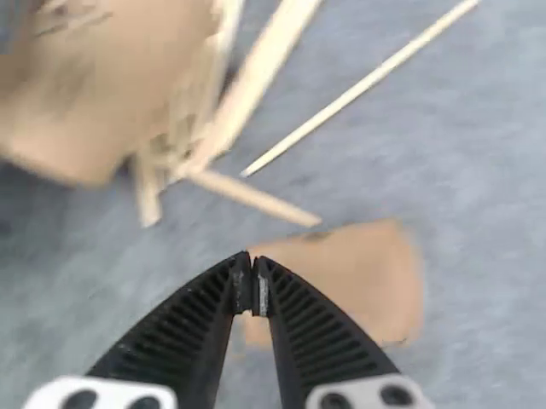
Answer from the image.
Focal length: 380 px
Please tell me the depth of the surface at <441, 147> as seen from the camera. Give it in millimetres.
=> Approx. 281 millimetres.
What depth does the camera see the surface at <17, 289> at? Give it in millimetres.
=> Approx. 205 millimetres.
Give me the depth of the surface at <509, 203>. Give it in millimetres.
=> Approx. 307 millimetres.
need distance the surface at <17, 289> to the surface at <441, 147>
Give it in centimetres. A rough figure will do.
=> Approx. 28 centimetres.
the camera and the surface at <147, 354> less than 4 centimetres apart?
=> No.
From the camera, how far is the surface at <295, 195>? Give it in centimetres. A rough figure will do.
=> Approx. 25 centimetres.
